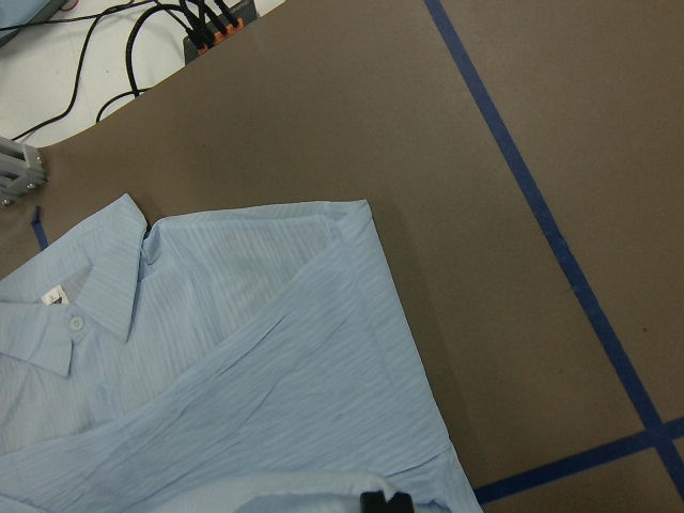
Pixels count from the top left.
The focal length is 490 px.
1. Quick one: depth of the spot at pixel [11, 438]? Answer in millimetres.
About 438 mm
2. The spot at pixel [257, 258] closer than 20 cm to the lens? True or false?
False
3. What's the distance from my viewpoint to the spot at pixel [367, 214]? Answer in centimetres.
About 34.8 cm
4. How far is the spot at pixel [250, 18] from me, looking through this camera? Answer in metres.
About 0.516 m
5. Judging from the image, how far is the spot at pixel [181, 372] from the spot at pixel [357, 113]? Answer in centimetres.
About 24.6 cm
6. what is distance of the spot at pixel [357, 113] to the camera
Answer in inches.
About 14.9 in
